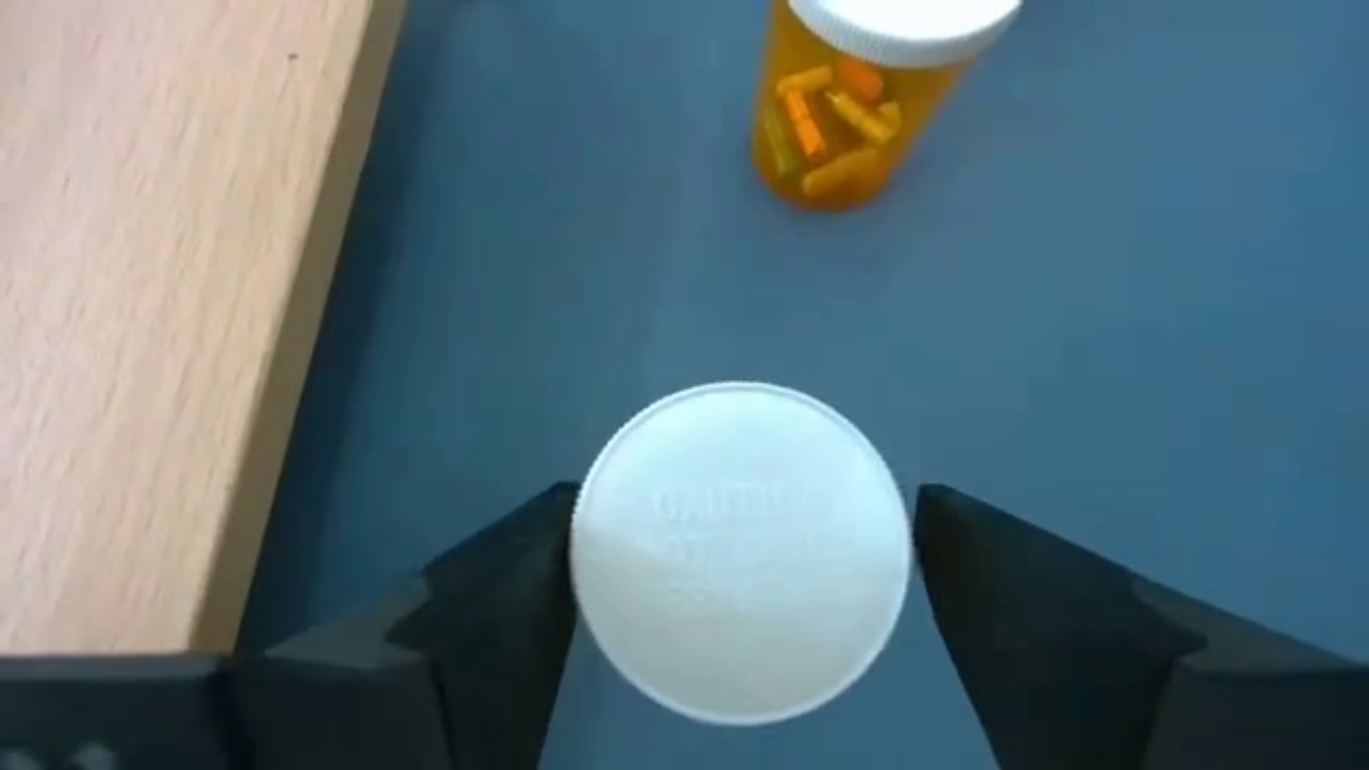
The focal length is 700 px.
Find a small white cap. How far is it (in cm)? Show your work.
Pixel: (743, 542)
Edge pixels: (740, 383), (740, 724)
Apparent span = 724 - 383 = 341 px
True span ~ 4.0 cm
Distance from the camera = focal length * true span / apparent span = 700 * 4.0 / 341 = 8.2 cm
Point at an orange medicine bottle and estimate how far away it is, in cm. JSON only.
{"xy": [890, 78], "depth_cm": 12.8}
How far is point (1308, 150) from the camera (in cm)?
20.4
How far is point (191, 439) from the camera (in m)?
0.109
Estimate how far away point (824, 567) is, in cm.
8.2
